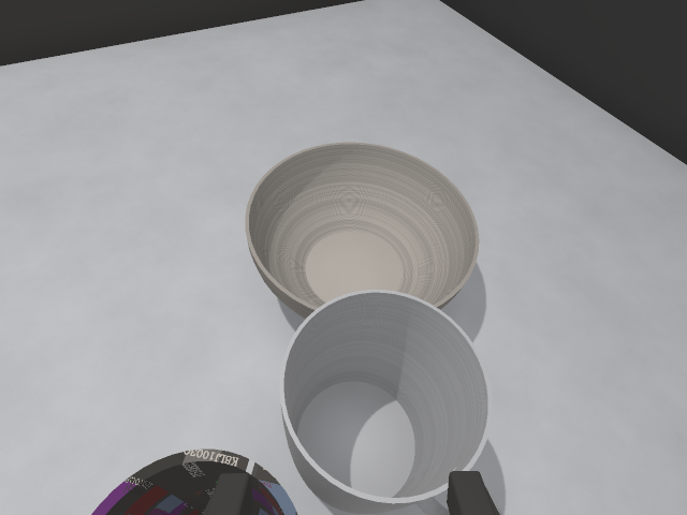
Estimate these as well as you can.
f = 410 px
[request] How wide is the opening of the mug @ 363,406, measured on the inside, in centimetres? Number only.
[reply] 9.1
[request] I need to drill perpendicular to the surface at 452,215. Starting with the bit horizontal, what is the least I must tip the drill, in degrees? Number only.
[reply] 14
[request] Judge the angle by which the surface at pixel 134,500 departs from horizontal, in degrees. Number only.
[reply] 88
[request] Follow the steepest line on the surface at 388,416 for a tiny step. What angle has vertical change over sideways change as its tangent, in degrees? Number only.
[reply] 0
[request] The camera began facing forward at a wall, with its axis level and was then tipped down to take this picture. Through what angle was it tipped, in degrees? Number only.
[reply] 54
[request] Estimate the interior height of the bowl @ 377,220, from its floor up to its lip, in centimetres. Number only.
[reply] 6.7
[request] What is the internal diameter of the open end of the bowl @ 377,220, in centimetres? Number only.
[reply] 16.5
